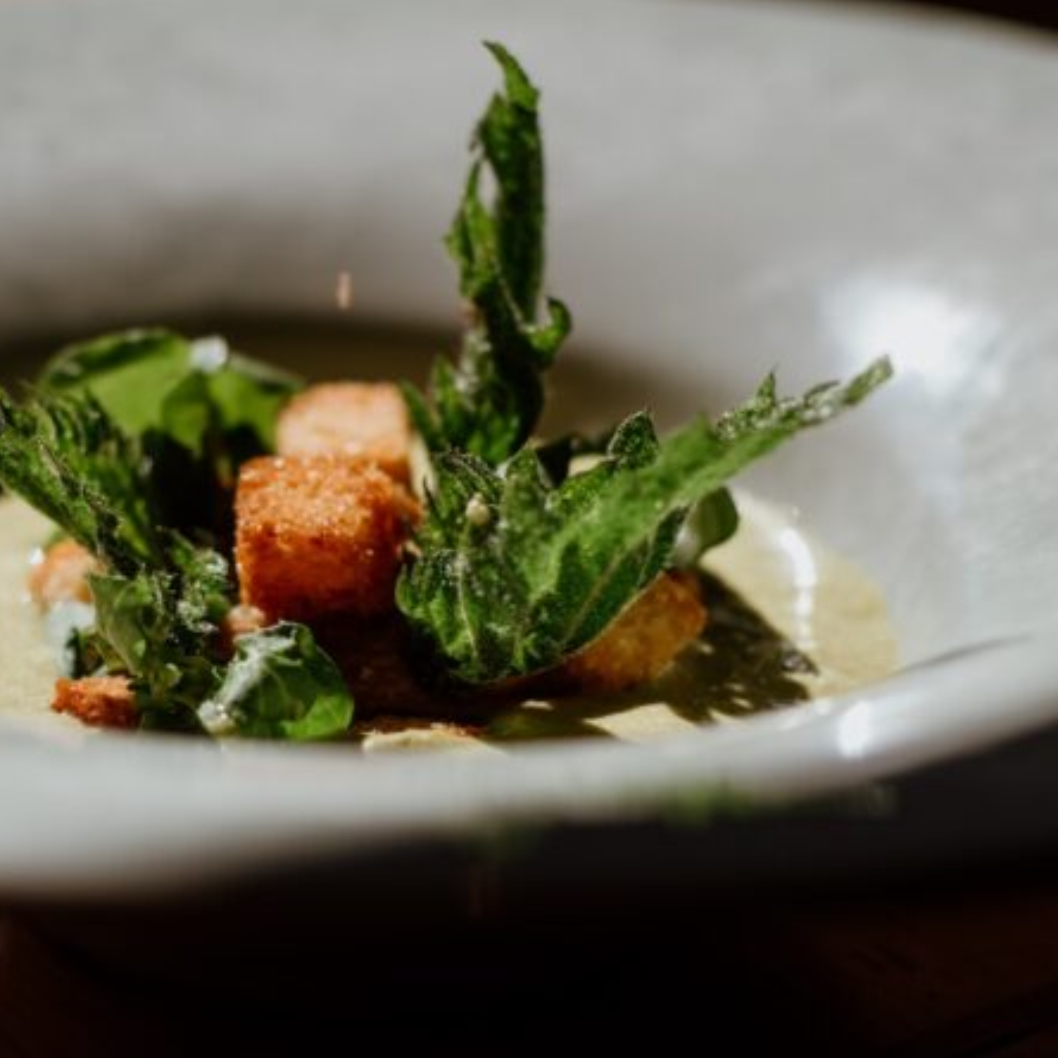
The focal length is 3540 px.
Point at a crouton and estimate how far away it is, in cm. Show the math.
Position in the image: (317, 536)
Endpoints: (236, 521), (398, 550)
Size in pixels = √((398 - 236)² + (550 - 521)²) = 165 px
Real size ≈ 1.4 cm
Distance = focal length × real size / size in pixels = 3540 × 1.4 / 165 = 30.0 cm
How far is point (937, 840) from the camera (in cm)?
22.9
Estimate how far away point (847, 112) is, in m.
0.39
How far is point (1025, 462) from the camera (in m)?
0.33
